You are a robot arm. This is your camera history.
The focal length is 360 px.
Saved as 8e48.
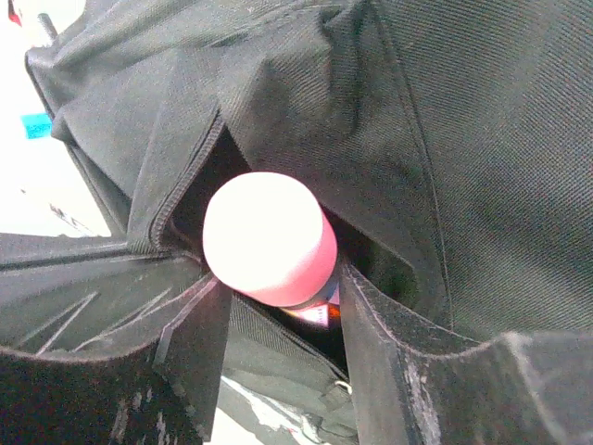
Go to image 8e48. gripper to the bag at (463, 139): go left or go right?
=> Right.
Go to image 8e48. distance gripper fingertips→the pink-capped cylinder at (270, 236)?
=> About 4.6cm.
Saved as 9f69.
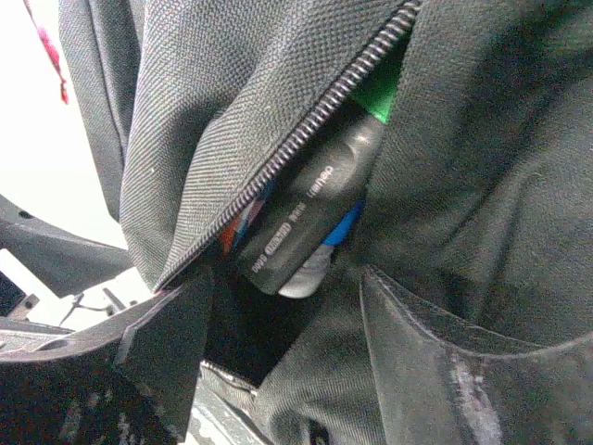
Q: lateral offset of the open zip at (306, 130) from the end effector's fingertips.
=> 0.8cm to the right.
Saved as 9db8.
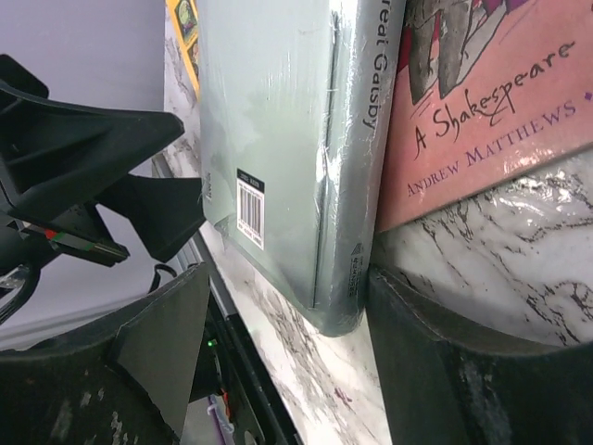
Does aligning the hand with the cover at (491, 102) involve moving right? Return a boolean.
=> True
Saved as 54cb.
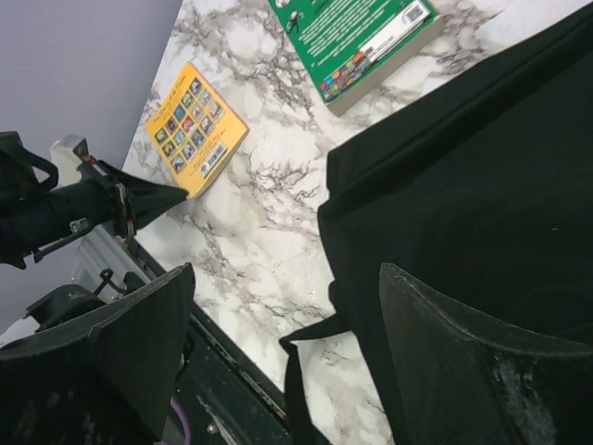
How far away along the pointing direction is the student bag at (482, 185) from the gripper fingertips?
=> About 8.6cm.
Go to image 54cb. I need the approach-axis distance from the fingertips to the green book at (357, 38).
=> About 29.8cm.
